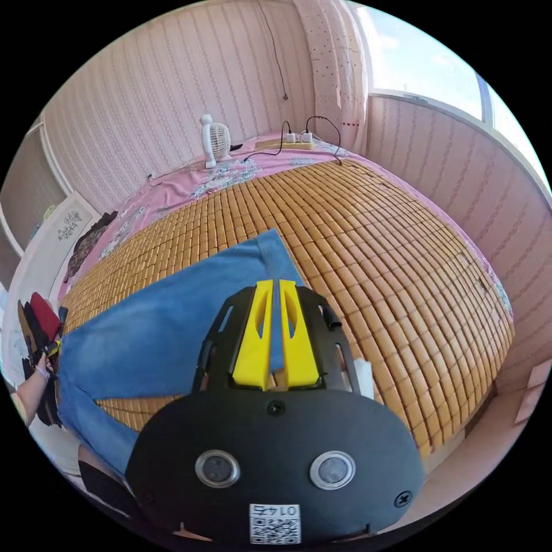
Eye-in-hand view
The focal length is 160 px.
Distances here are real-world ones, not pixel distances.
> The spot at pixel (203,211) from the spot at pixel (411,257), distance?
About 58.4 centimetres.
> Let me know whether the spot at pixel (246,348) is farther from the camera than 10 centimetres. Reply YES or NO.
NO.
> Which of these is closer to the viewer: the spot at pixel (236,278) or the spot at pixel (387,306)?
The spot at pixel (387,306).
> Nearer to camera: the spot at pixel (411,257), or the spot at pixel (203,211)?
The spot at pixel (411,257).
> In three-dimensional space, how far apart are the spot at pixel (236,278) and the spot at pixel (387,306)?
About 26.5 centimetres.
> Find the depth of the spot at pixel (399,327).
About 19.8 centimetres.
